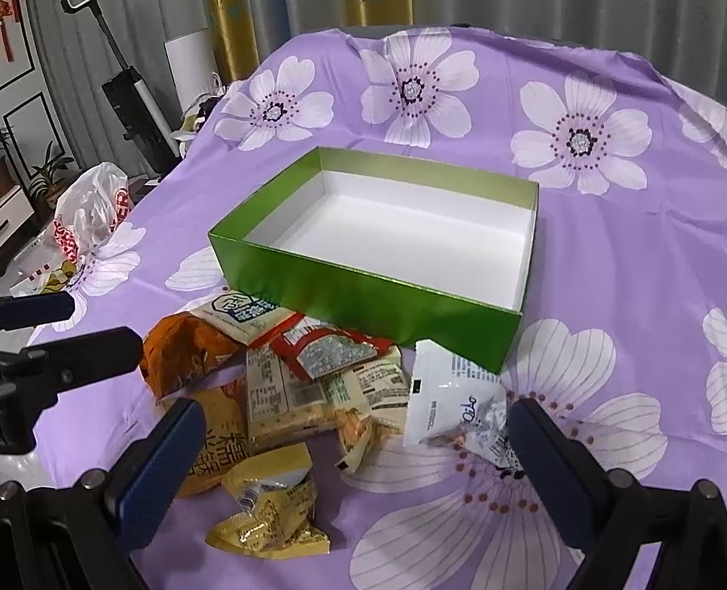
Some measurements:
Q: Taking depth into account, what's the distance between the surface at (x=326, y=506) and the surface at (x=501, y=160)? Reply in plain English.
A: Somewhere around 21.1 in.
Q: How far is the surface at (x=326, y=506) from where the picture was taken? Reply in plain English.
A: I'd say 8.1 in.
Q: Which is nearer in depth, the surface at (x=534, y=147) or the surface at (x=567, y=516)? Reply in plain English.
A: The surface at (x=567, y=516), it seems.
Q: Which is further off, the surface at (x=501, y=160) or the surface at (x=424, y=258)? Reply in plain English.
A: The surface at (x=501, y=160) is further away.
Q: Please determine how far apart the surface at (x=643, y=212) and the surface at (x=534, y=147) are. Reply in plain English.
A: About 8.0 in apart.
